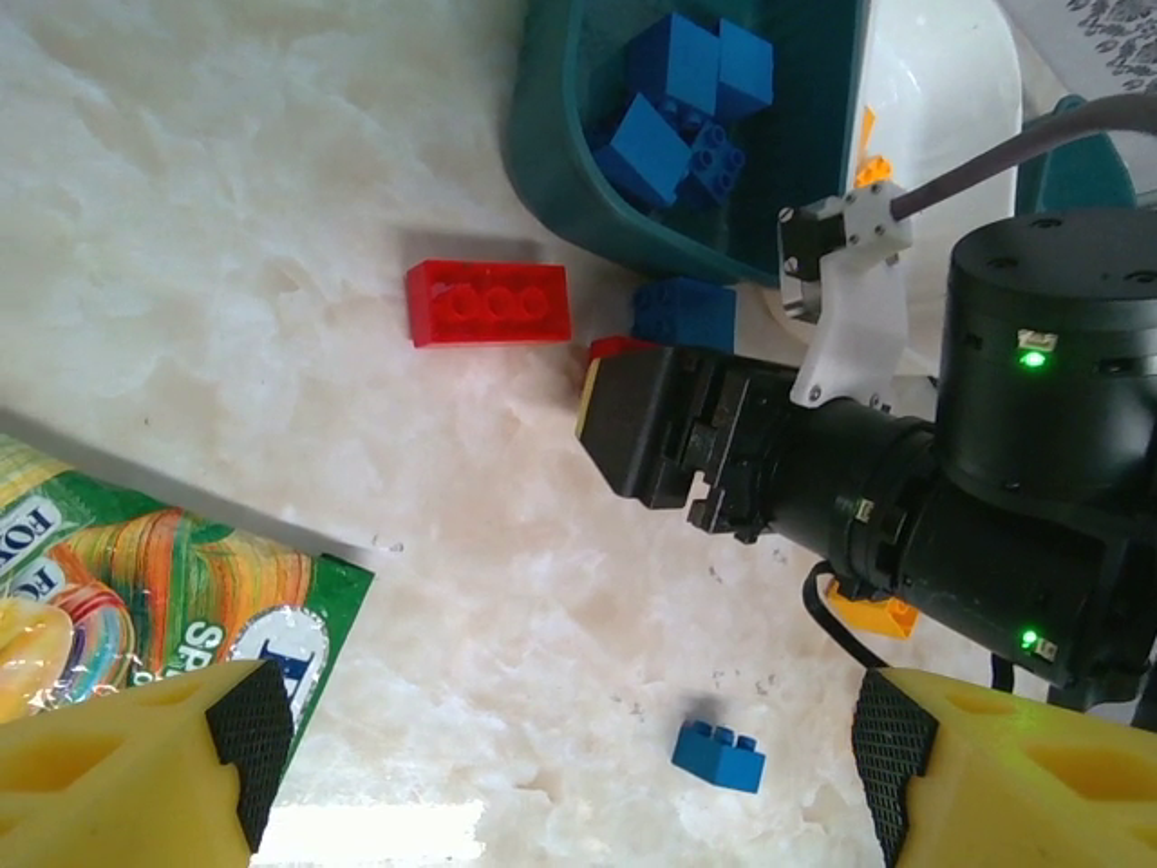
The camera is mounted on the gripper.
The blue lego at (720, 758) is approximately 1.1 inches in width.
At its longest, the blue lego at (720, 758) measures roughly 1.6 inches.
Based on the photo, the length of the red lego at (463, 302) is estimated at 2.6 inches.
The real-world distance between the blue lego at (720, 758) and the blue brick at (644, 158) is approximately 11.0 inches.
